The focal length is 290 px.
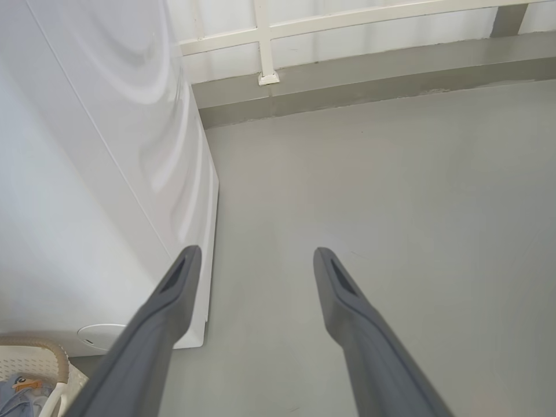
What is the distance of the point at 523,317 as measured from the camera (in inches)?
15.23

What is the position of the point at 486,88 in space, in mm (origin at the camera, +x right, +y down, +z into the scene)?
(579, -334, 823)

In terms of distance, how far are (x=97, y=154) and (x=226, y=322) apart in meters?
0.326

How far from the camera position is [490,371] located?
34.7 centimetres

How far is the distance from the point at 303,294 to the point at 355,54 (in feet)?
2.625

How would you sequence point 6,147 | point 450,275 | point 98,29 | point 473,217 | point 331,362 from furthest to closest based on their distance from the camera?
1. point 473,217
2. point 450,275
3. point 331,362
4. point 98,29
5. point 6,147

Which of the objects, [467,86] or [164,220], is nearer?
[164,220]

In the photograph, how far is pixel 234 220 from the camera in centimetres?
58.4

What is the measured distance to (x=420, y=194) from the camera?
573 millimetres

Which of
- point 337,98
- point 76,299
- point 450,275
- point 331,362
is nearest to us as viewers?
point 76,299

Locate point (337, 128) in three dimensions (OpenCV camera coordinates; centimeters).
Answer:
(15.7, -21.0, 76.7)

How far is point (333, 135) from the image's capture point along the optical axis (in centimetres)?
75.0

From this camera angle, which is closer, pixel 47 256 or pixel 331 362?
pixel 47 256

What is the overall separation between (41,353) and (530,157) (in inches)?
35.56

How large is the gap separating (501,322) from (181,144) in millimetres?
493

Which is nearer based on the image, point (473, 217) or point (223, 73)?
point (473, 217)

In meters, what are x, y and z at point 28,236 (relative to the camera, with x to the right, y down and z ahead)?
(-0.199, 0.022, 0.204)

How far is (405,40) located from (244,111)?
21.77 inches

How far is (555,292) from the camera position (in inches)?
15.93

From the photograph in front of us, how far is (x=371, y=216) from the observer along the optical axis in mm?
549

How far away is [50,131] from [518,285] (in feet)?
1.853

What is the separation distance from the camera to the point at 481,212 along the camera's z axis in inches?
20.62

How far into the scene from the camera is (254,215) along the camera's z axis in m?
0.587
